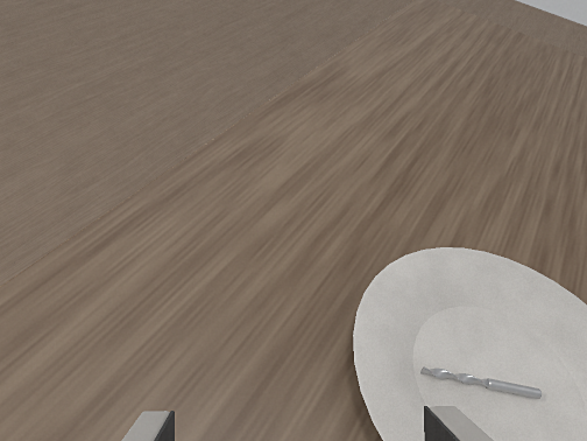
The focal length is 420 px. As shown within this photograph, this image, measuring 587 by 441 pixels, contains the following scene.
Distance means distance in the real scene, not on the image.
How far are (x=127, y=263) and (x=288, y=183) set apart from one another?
4.88 inches

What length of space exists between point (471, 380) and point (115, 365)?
17.4 cm

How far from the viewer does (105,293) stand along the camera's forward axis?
215mm

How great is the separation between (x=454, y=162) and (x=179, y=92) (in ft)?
6.17

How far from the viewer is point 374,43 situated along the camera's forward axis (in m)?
0.49

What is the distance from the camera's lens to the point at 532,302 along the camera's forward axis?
25.5cm

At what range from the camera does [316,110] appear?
1.227ft

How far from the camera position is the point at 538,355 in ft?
0.78

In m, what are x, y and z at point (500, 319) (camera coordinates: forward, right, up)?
(0.251, 0.119, -0.057)

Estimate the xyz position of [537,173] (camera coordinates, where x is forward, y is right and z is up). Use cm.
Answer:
(37.1, 20.3, 3.9)

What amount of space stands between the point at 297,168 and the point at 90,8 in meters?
2.68

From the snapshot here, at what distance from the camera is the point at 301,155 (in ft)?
1.07

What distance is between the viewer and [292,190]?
0.977ft

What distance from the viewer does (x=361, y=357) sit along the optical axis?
203mm
